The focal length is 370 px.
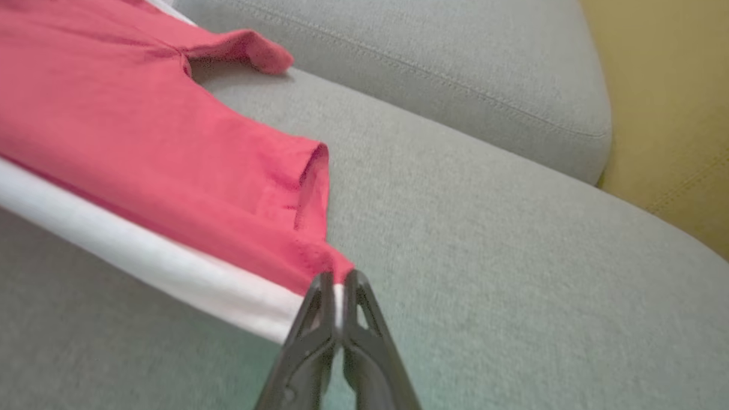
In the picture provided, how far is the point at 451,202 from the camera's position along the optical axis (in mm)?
235

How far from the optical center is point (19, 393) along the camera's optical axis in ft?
0.348

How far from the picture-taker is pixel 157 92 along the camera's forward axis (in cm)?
19.3

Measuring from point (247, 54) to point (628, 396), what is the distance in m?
0.304

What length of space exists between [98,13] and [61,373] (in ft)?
0.678

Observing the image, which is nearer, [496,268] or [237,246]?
[237,246]

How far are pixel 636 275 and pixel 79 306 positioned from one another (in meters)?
0.315

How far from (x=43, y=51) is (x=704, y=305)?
434 millimetres

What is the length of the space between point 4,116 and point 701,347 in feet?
1.281

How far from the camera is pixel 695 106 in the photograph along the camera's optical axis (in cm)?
41.8

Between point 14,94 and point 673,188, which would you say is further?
point 673,188

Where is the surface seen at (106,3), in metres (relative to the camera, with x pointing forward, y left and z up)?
(0.224, 0.157, 0.123)

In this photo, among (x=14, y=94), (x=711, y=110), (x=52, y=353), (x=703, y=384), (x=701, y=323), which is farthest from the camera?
(x=711, y=110)

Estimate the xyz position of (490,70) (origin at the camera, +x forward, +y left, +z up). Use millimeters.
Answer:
(440, -137, 146)

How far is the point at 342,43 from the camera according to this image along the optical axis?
421mm

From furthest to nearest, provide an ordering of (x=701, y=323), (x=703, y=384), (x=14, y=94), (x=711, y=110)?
(x=711, y=110), (x=701, y=323), (x=703, y=384), (x=14, y=94)

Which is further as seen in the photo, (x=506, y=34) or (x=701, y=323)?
(x=506, y=34)

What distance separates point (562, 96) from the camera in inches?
18.04

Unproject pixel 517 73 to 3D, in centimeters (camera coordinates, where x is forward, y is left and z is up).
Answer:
(44.9, -17.1, 14.6)

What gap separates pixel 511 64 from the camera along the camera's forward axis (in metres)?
0.452

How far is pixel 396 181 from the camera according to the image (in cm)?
23.1

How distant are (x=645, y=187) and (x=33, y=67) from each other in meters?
0.555

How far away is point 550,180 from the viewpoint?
0.952 feet
